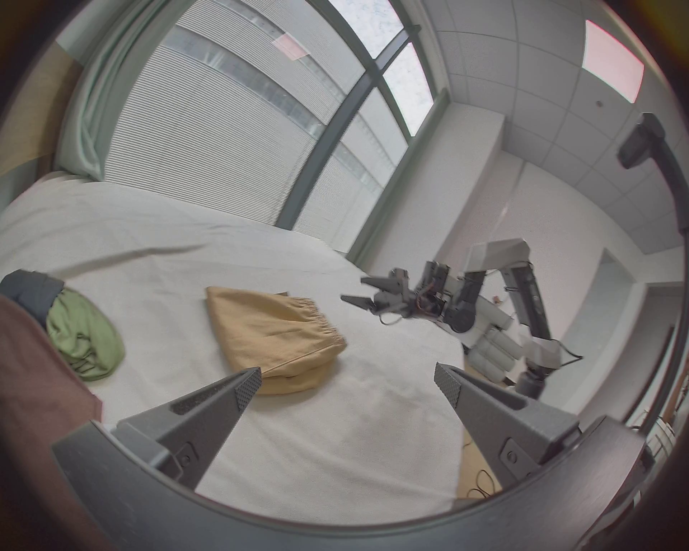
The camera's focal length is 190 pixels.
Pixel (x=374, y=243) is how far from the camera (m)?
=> about 2.173 m
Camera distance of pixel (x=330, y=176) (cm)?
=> about 146.6 cm
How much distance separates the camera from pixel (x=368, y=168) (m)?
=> about 1.721 m
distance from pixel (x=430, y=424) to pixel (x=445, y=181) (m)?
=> about 2.245 m
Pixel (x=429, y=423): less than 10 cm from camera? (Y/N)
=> N
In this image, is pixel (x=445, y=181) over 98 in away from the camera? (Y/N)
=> N
